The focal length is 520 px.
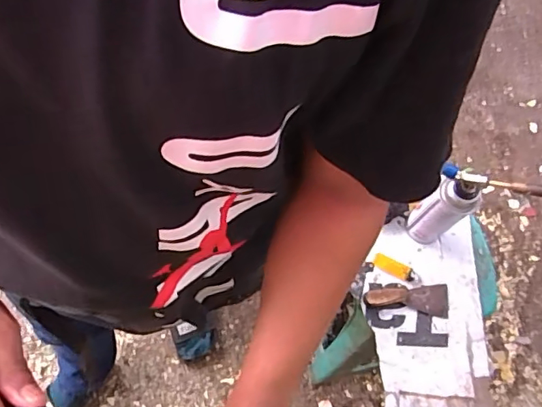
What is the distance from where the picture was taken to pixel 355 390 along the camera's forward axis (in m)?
1.253

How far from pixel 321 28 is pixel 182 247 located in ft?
0.629

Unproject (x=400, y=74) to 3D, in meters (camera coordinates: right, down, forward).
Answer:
(0.064, -0.064, 0.257)

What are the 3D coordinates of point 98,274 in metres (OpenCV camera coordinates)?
(-0.113, 0.046, 0.341)

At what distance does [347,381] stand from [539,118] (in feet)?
2.942

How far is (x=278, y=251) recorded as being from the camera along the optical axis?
43.5 centimetres

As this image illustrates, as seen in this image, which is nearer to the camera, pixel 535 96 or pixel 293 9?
pixel 293 9

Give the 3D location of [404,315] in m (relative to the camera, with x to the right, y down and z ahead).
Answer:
(0.223, 0.187, 0.867)

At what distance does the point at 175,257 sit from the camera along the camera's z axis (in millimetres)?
362

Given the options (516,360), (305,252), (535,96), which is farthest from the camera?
(535,96)

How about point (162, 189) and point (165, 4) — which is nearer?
point (165, 4)

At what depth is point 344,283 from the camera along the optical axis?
0.427 metres

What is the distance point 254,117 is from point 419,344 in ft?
2.330

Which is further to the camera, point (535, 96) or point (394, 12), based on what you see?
point (535, 96)

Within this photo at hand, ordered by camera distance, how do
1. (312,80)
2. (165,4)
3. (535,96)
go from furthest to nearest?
(535,96) → (312,80) → (165,4)

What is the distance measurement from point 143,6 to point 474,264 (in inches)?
33.21

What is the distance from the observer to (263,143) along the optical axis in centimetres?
26.0

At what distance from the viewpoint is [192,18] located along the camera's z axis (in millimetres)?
194

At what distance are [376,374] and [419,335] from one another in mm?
461

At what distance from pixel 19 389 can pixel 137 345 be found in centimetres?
97.1

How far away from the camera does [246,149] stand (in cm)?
26.0

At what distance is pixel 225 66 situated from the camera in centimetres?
21.0

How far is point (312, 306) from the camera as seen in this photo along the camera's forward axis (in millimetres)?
426
